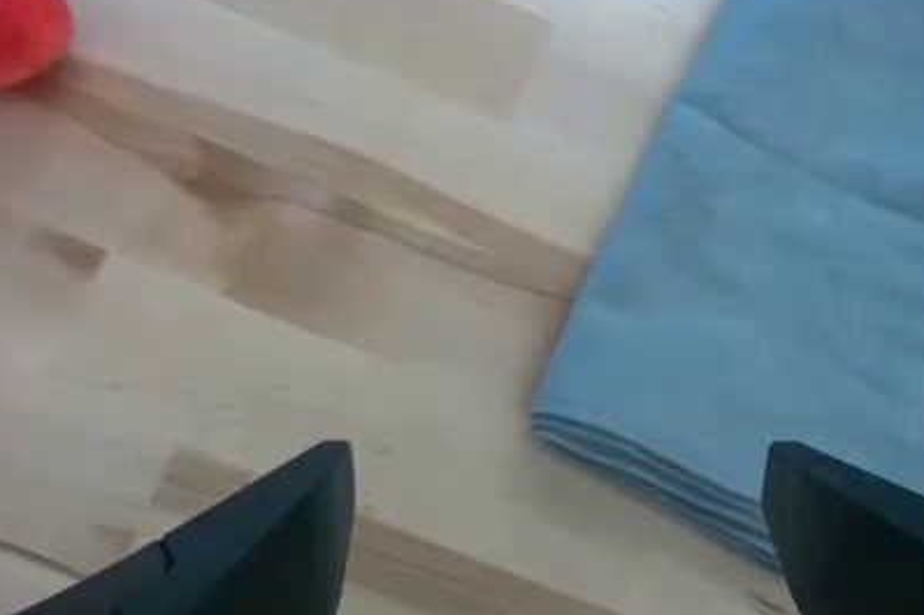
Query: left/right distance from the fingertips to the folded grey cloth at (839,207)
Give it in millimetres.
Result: 99 mm right
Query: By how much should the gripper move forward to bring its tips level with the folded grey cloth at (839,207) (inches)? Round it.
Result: 6 in
